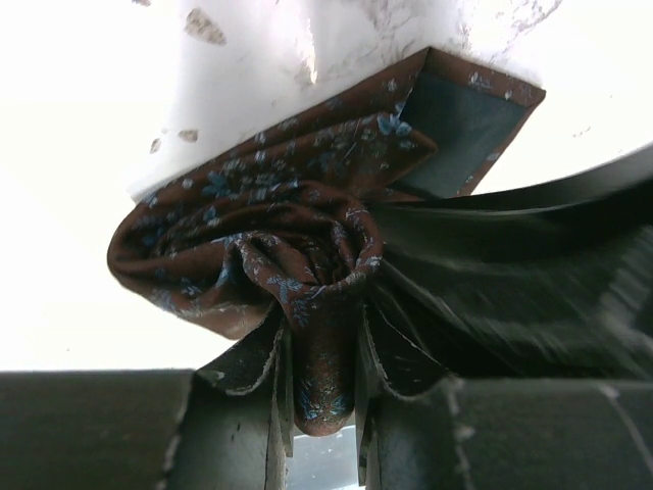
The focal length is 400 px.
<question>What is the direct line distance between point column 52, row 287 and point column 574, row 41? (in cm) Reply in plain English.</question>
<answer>Roughly 22.0 centimeters.</answer>
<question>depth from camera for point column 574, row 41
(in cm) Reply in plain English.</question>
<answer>It's roughly 13.6 centimeters from the lens.</answer>
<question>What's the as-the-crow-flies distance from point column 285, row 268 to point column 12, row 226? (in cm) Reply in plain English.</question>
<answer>Best guess: 10.4 centimeters.</answer>
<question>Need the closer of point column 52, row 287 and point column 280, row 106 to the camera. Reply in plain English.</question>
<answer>Point column 280, row 106 sits closer.</answer>
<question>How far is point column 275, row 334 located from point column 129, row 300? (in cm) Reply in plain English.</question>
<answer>Just about 11.7 centimeters.</answer>
